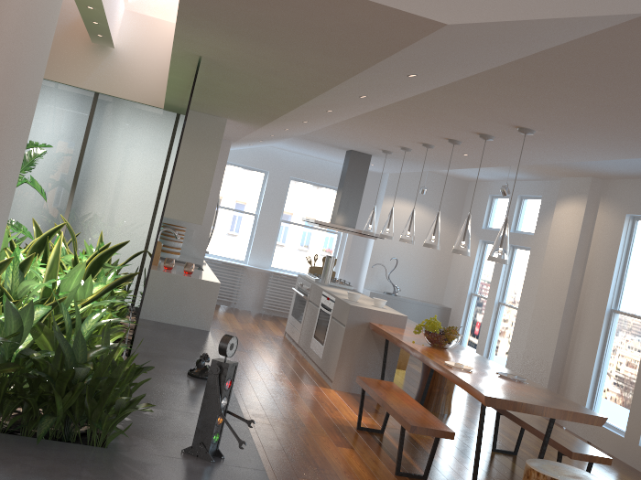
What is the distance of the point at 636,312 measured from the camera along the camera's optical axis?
26.0 ft

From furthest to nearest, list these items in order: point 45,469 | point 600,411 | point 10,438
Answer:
1. point 600,411
2. point 10,438
3. point 45,469

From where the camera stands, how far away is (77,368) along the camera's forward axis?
352cm

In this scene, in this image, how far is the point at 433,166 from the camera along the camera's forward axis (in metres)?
9.85

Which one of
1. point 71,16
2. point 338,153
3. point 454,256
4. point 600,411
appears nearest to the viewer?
point 71,16

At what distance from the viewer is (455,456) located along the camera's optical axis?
20.8ft

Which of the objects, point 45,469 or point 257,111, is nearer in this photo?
point 45,469

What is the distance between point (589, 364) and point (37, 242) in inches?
216

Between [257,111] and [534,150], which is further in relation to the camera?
[534,150]

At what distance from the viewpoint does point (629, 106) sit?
14.2 feet

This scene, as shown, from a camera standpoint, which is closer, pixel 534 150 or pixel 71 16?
pixel 534 150

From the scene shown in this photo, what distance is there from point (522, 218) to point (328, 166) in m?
3.38

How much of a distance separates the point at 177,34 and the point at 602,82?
2117 millimetres

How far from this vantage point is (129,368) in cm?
408

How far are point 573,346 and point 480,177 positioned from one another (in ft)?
11.8

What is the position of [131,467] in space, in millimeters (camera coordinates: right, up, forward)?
(-774, -934, 3453)

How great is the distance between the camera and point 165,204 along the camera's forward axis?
4403 millimetres

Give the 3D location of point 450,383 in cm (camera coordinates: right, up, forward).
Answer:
(127, -139, 790)

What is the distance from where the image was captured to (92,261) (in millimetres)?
6176

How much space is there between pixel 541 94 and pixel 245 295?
8587 mm

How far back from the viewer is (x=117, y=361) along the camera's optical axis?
4.29 metres

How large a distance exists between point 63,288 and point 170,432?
3.67 feet

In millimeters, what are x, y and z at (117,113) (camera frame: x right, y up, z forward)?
(-1917, 1201, 7780)
